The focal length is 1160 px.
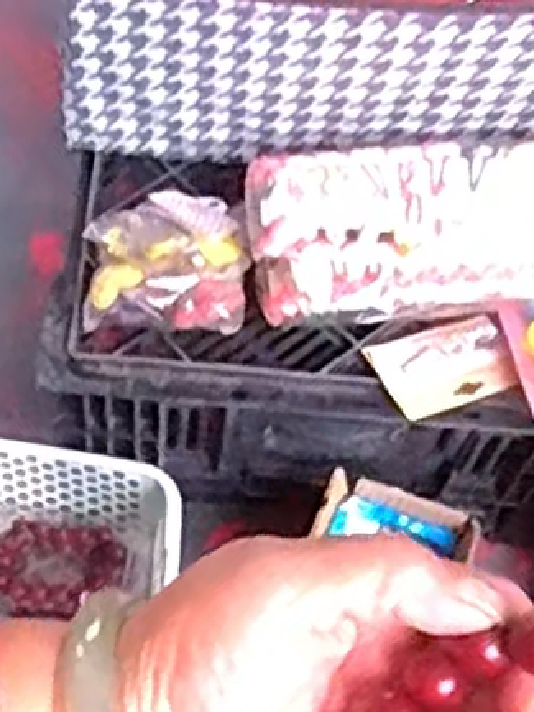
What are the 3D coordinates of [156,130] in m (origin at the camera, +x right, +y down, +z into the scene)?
(-0.072, -0.144, 0.765)

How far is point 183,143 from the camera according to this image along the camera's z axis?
775 millimetres

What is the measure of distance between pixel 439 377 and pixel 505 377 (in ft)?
0.13

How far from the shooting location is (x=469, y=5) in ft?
2.14

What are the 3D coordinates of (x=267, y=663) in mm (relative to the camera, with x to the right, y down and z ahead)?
(0, 73, 271)

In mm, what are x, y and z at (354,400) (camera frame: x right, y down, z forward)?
(53, 28, 727)

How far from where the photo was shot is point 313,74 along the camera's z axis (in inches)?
27.49

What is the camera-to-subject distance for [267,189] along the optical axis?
0.70 m

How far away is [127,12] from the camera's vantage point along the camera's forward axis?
663 millimetres

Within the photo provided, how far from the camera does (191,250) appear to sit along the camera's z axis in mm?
722

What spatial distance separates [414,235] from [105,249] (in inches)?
7.39

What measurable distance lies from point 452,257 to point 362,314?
6.8cm

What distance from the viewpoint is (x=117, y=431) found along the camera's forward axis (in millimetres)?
759

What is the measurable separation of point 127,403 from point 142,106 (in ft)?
0.61

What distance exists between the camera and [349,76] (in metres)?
0.70

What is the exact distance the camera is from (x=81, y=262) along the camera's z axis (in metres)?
0.75
